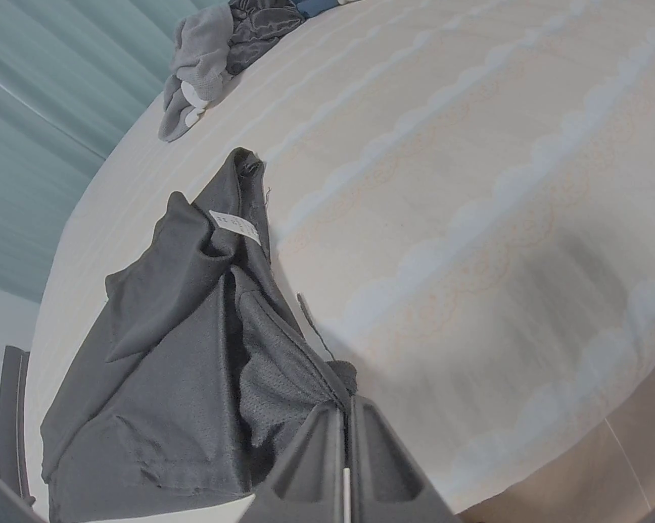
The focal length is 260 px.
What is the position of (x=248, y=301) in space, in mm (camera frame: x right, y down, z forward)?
(-39, 20, 127)

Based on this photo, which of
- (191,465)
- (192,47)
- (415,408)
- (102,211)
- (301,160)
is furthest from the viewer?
(102,211)

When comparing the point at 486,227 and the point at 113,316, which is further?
the point at 113,316

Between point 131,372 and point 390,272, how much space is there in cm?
21.4

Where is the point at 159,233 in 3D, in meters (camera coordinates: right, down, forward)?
(-0.142, -0.024, 0.199)

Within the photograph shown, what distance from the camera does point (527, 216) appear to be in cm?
9.4

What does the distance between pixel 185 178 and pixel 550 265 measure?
0.334m

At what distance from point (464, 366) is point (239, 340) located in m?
0.105

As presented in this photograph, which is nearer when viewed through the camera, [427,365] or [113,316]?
[427,365]

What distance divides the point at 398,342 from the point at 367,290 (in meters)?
0.028

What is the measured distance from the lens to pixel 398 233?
12.2cm

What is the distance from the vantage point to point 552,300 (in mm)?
79

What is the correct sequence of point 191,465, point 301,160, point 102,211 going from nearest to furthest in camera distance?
point 191,465 < point 301,160 < point 102,211

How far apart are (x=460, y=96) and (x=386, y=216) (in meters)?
0.098

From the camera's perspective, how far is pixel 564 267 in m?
0.080

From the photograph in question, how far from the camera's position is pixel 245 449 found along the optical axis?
0.331 ft

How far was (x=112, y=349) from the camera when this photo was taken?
0.179 m

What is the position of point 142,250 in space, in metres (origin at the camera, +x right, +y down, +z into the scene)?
(-0.211, -0.013, 0.264)

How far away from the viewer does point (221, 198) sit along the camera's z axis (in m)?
0.177

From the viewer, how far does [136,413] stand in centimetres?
15.3

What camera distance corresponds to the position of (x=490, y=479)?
67 mm

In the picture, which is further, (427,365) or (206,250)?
(206,250)
